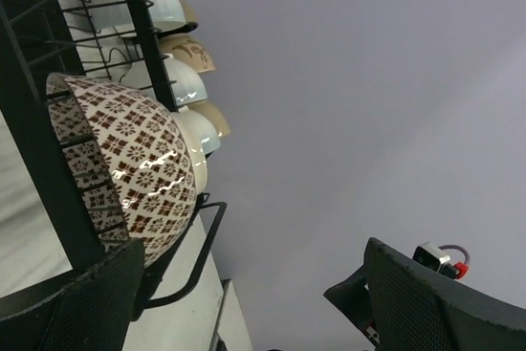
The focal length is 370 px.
the brown patterned bowl near (124, 148) length estimate ... 93 mm
